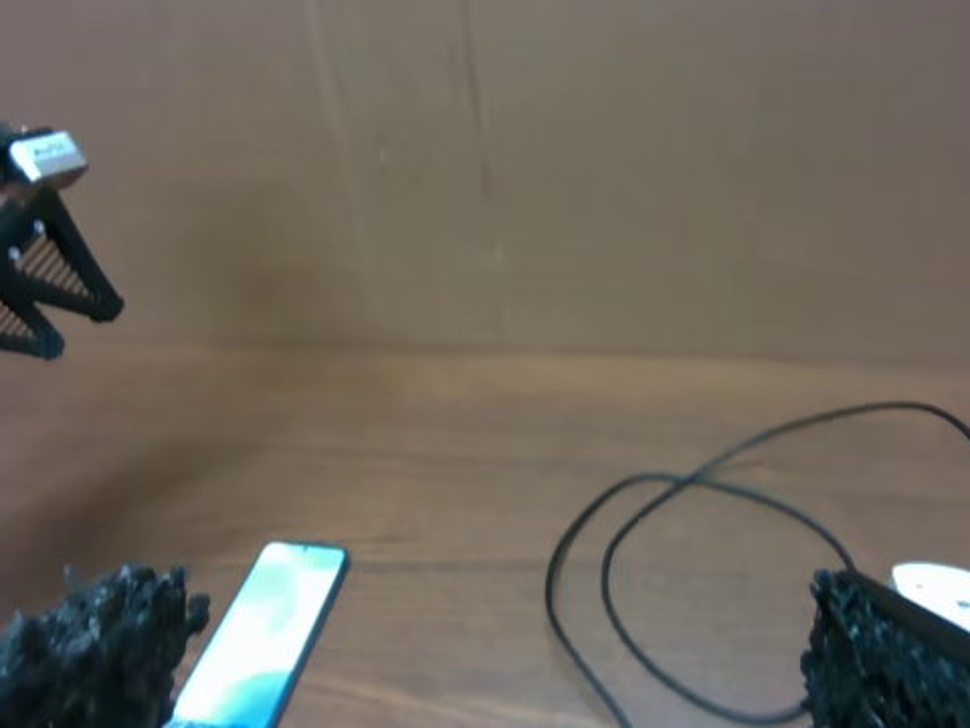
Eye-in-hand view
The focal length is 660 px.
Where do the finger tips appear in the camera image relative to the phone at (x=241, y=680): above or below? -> above
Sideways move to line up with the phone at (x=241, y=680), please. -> 0.180 m left
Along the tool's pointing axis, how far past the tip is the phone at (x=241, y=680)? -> 0.239 m
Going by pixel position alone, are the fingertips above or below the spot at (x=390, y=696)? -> above
